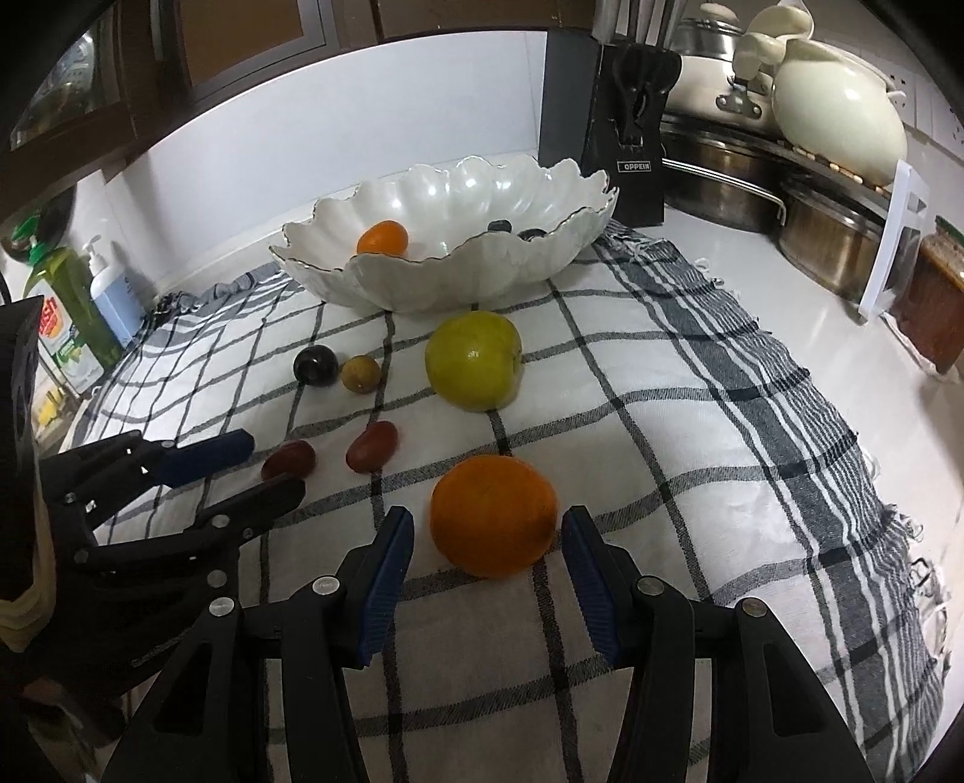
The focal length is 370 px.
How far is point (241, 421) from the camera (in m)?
0.208
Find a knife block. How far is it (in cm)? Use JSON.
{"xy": [630, 121], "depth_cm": 24.6}
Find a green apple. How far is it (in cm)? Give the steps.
Position in the image: (474, 359)
Endpoints: (471, 311), (475, 412)
Apparent size = √((475 − 471)² + (412 − 311)²) = 101 px
True size ≈ 4.7 cm
Distance = focal length × true size / apparent size = 370 × 4.7 / 101 = 17.2 cm
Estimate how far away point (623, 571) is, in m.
0.083
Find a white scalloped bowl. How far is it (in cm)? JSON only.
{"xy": [458, 270], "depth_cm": 18.9}
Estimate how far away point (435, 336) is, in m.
0.174
